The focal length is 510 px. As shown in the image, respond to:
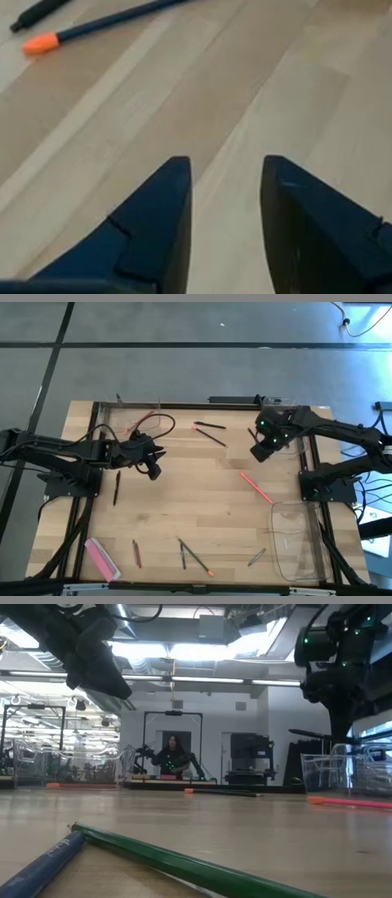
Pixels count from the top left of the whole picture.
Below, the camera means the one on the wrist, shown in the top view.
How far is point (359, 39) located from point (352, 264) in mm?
328

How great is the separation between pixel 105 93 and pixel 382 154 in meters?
0.177

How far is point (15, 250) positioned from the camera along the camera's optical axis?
277 millimetres

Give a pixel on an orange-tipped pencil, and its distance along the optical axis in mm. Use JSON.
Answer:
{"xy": [142, 11], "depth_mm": 367}

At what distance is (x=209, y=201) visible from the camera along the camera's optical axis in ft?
0.971

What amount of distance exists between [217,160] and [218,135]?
18 mm

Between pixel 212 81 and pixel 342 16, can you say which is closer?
pixel 212 81

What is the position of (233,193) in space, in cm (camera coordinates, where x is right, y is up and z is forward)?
(2.1, -2.6, 29.9)

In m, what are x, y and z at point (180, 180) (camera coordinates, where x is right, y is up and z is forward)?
(-0.003, -0.006, 0.096)

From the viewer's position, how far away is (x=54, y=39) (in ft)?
1.131

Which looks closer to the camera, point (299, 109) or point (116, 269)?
point (116, 269)

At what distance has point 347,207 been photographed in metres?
0.084

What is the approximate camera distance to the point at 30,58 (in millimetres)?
345

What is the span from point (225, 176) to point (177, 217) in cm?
22.5

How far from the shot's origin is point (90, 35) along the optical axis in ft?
1.172

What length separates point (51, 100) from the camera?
0.328 meters

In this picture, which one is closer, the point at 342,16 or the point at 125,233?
the point at 125,233

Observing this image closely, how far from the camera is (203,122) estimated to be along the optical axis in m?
0.323
